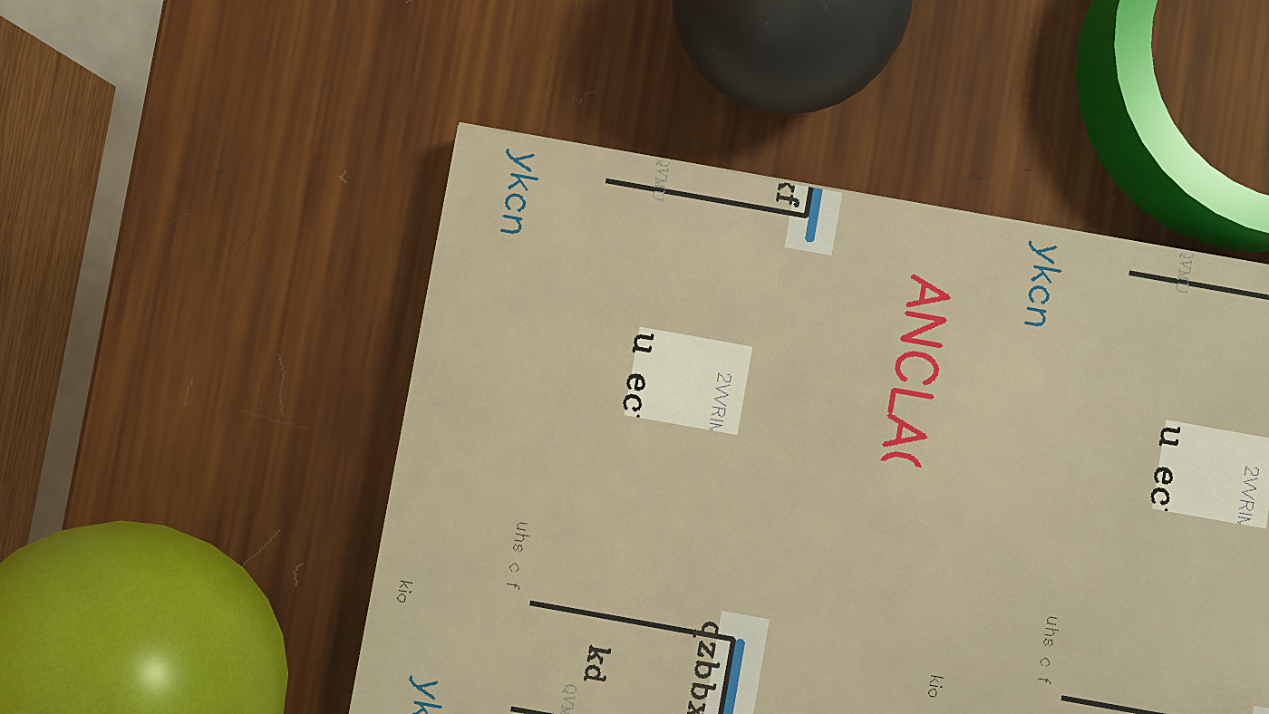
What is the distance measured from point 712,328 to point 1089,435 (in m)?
0.095

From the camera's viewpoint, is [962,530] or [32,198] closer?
[962,530]

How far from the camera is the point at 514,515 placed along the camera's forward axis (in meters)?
0.279

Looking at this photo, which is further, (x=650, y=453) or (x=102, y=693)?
(x=650, y=453)

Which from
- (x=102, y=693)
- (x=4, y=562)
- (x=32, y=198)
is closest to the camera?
(x=102, y=693)

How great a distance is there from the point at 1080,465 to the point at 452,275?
16.0 cm

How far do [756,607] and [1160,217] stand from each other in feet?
0.474

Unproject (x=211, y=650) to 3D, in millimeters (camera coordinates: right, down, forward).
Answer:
(-88, 61, 240)

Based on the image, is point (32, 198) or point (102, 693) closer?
point (102, 693)

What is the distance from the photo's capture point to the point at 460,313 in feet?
0.923

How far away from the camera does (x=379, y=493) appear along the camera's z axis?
296mm

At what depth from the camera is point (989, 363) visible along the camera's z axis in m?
0.281

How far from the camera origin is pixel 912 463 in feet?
0.919

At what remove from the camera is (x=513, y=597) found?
278 millimetres

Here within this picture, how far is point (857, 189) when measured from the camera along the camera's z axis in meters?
0.299

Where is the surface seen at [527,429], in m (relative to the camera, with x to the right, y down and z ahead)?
(-0.026, 0.018, 0.280)

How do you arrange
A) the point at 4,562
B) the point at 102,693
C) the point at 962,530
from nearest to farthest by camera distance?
the point at 102,693 < the point at 4,562 < the point at 962,530

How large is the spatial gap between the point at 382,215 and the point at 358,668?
11.4 cm

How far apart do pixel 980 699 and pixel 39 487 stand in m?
0.897

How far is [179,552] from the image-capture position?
25.2 cm

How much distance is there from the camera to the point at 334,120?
300mm

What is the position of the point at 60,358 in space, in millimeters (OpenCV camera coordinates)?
(-480, 1, 960)

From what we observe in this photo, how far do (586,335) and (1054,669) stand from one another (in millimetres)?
139
